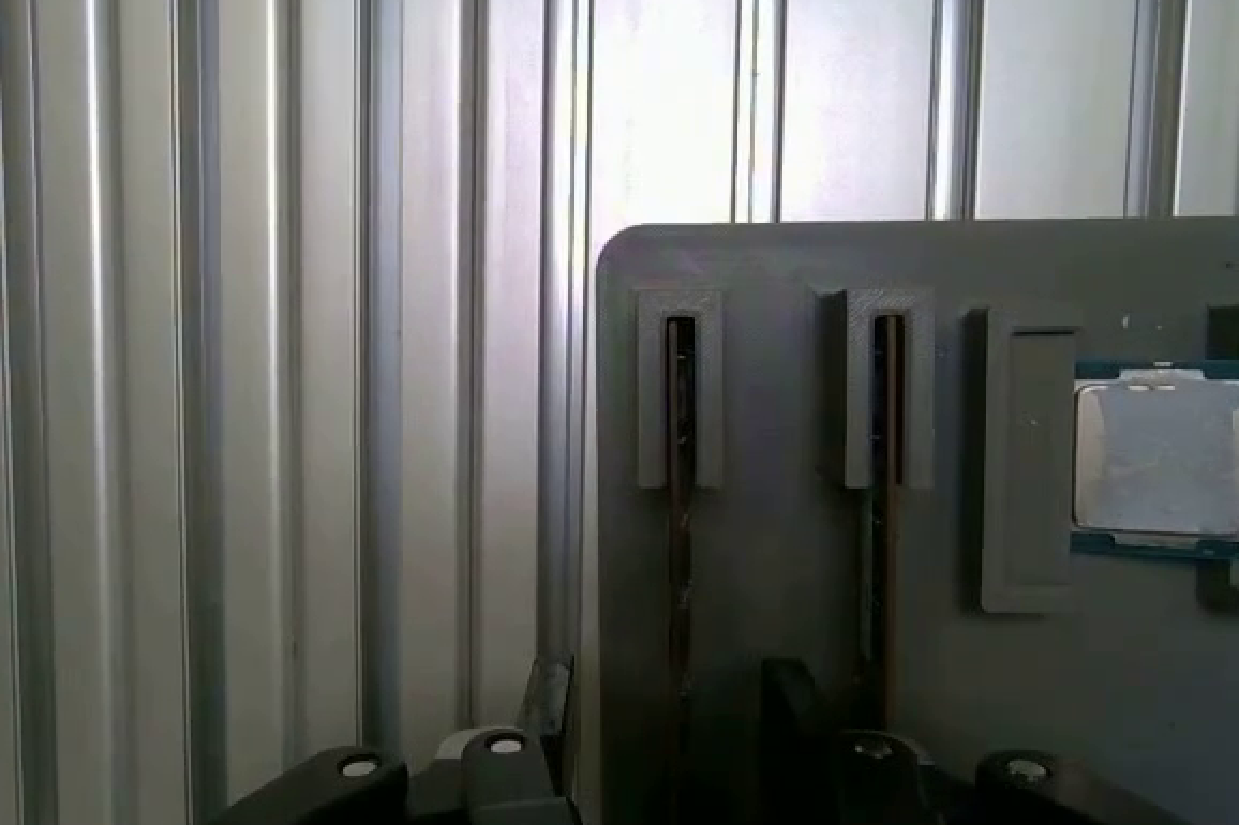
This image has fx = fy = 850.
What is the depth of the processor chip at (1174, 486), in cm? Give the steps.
Actual span ≈ 3.6 cm
Opposite edges: (1173, 556), (1177, 364)
Apparent span = √((1177 - 1173)² + (556 - 364)²) = 192 px
Depth = focal length · actual span / apparent span = 850 · 3.6 / 192 = 15.9 cm
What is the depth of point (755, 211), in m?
0.171
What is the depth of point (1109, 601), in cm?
16.6
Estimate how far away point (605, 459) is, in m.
0.171
